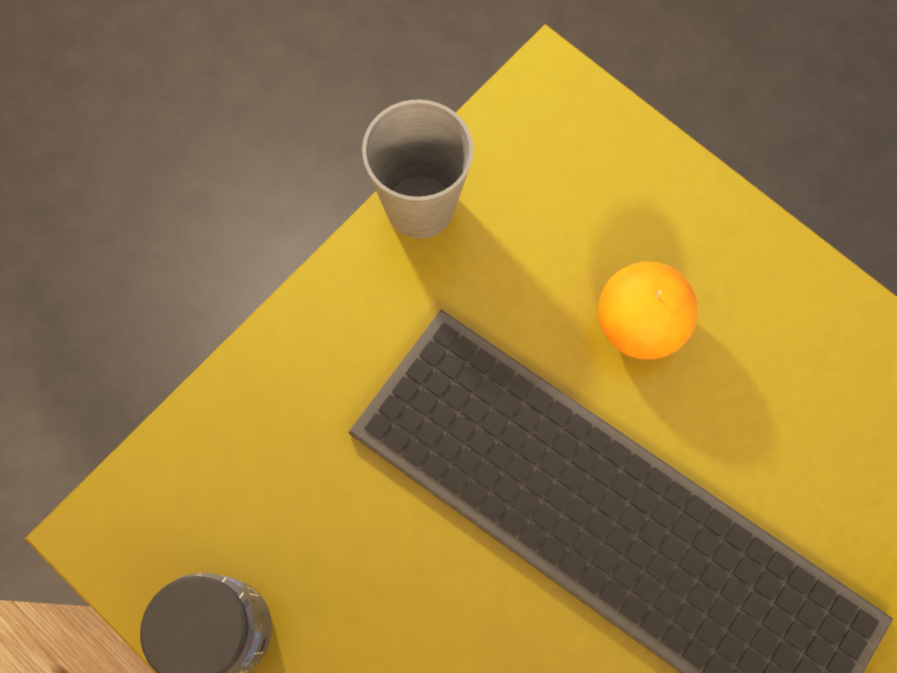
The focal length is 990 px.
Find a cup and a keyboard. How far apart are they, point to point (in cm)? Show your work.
Cup: pixel (418, 164), depth ≈ 86.8 cm
Keyboard: pixel (609, 516), depth ≈ 79.3 cm
Difference in the image plane ≈ 33.2 cm
Depth difference = 86.8 − 79.3 = 7.5 cm
Total distance = √(difference in the image plane² + depth difference²) = √(33.2² + 7.5²) = 34.0 cm
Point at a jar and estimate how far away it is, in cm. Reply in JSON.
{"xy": [206, 626], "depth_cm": 68.0}
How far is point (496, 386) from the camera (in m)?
0.819
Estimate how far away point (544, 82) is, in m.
0.918
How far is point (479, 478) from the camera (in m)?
0.797
